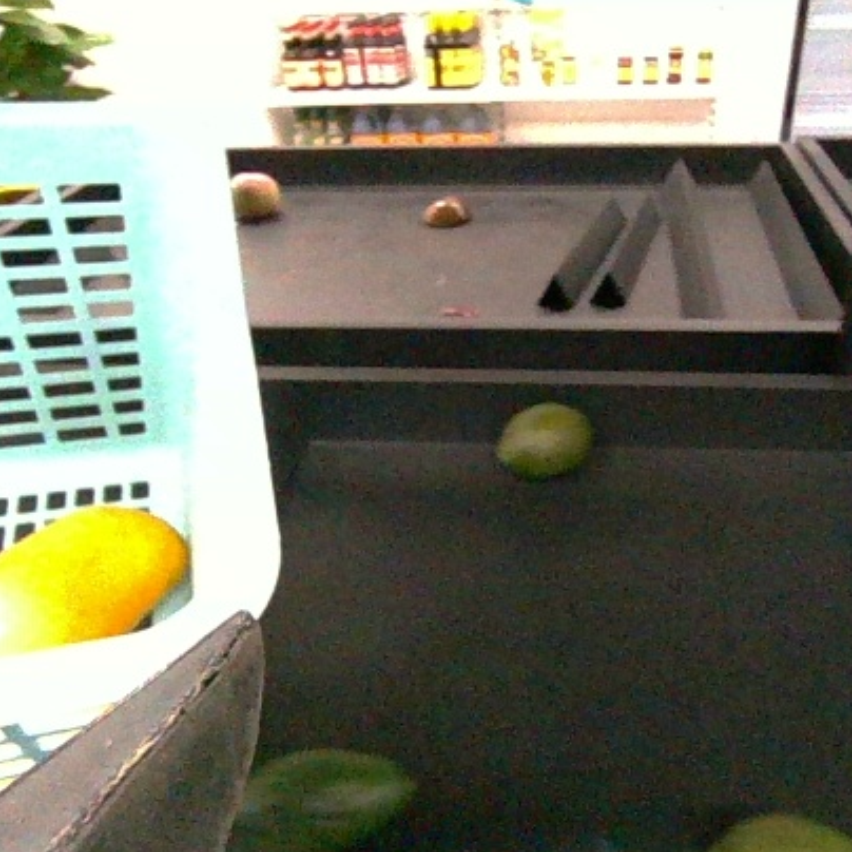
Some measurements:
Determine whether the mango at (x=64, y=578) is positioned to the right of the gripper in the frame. No
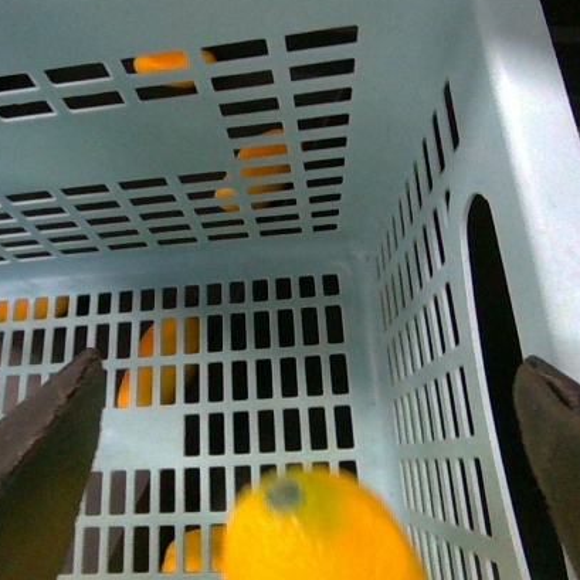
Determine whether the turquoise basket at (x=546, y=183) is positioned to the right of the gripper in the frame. Yes
